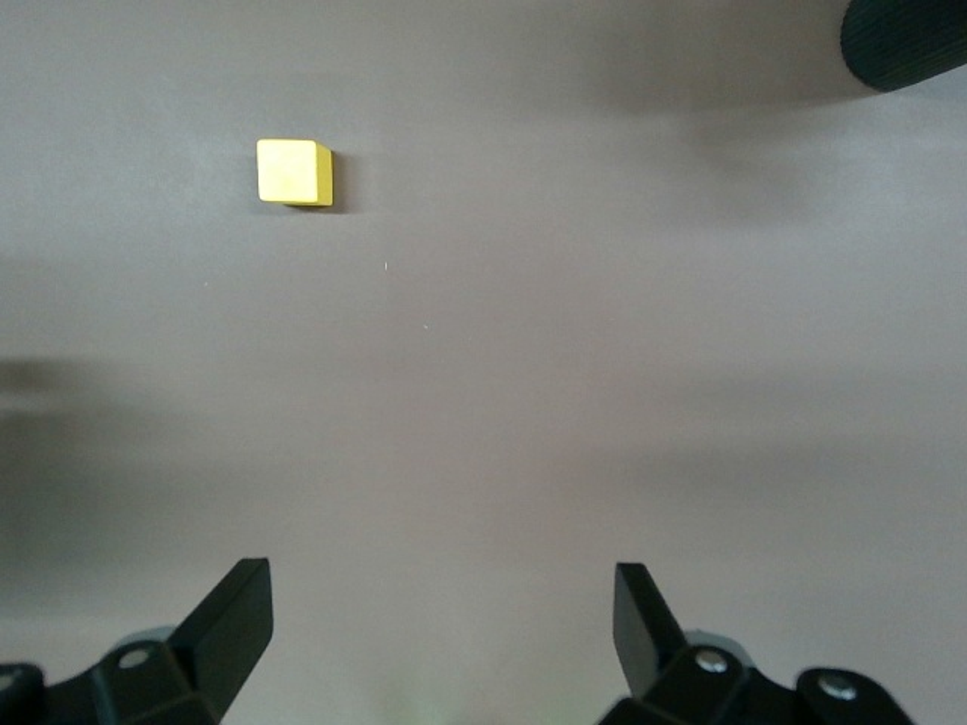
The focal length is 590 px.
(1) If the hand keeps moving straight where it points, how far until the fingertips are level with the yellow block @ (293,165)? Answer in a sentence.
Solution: Measured along the approach axis, the fingertips are short of the yellow block @ (293,165) by 13.6 inches.
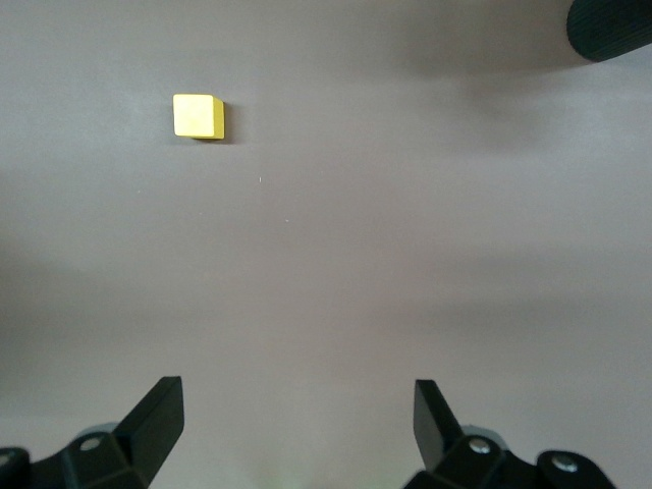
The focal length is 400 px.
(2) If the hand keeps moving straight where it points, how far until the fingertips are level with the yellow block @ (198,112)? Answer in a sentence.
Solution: Measured along the approach axis, the fingertips are short of the yellow block @ (198,112) by 13.6 inches.
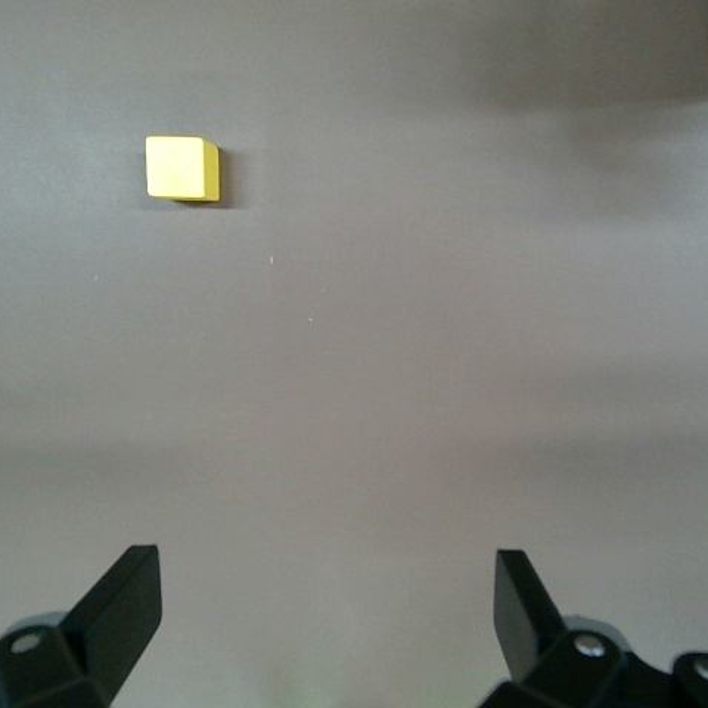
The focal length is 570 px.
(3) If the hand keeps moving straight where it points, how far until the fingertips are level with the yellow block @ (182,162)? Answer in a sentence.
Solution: Measured along the approach axis, the fingertips are short of the yellow block @ (182,162) by 13.6 inches.
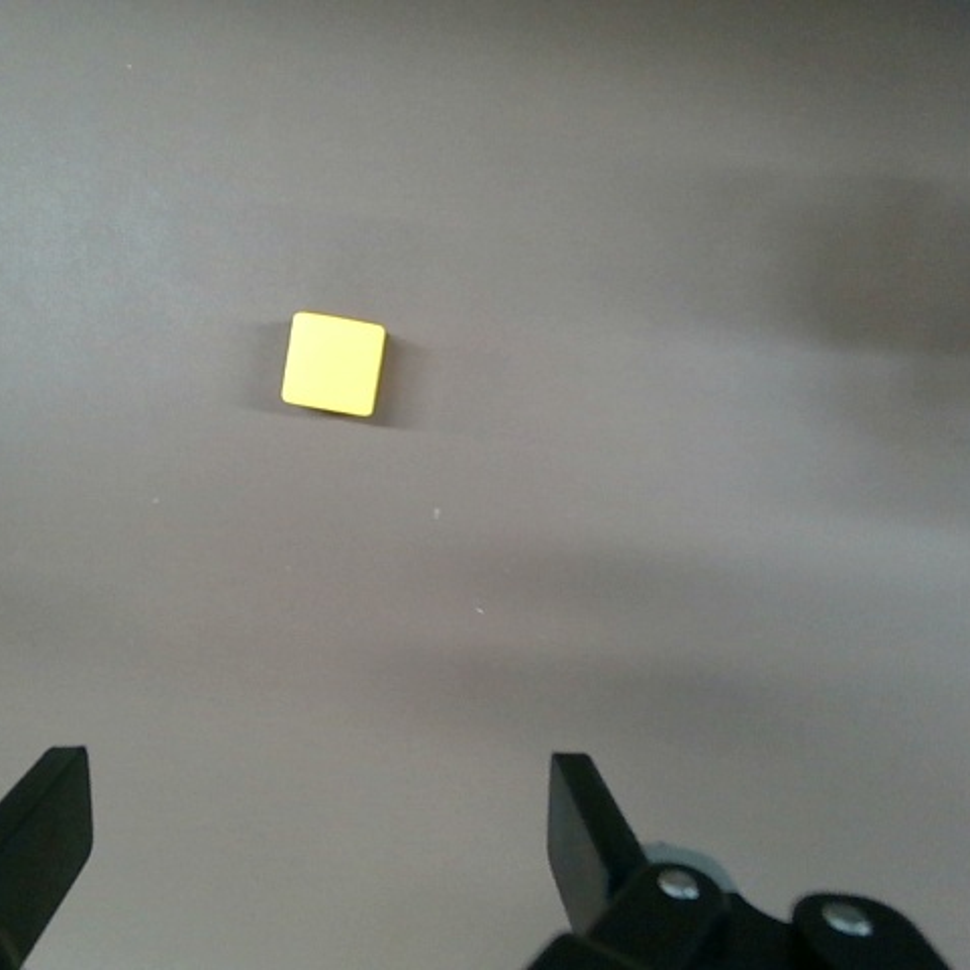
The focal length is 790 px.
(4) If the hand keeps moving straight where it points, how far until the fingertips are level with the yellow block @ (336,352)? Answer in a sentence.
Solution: Measured along the approach axis, the fingertips are short of the yellow block @ (336,352) by 10.8 inches.
